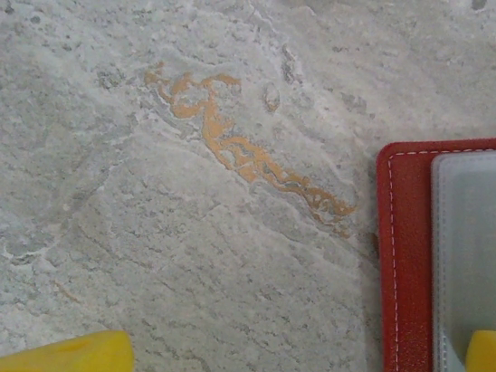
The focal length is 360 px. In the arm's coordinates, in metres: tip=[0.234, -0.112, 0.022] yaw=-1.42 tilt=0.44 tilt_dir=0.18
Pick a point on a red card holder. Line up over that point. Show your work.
Red card holder: pixel (403, 163)
Going straight down, the gripper lands at: (299, 337)
Error right in the picture ~ 0.029 m
Error up in the picture ~ 0.049 m
Picture right, in the arm's axes = (cos(yaw), sin(yaw)) = (cos(-1.42), sin(-1.42)) = (0.150, -0.989)
Picture up, in the arm's axes = (-sin(yaw), cos(yaw)) = (0.989, 0.150)
Move = error right * picture right + error up * picture up = 0.029 * (0.150, -0.989) + 0.049 * (0.989, 0.150) = (0.053, -0.021) m
New position = tip + move = (0.234, -0.112) + (0.053, -0.021) = (0.287, -0.133) m
Distance to move = sqrt(0.053**2 + (-0.021)**2) = 0.057 m
Already lined up (within 0.02 m)? 0.057 >= 0.02, so no
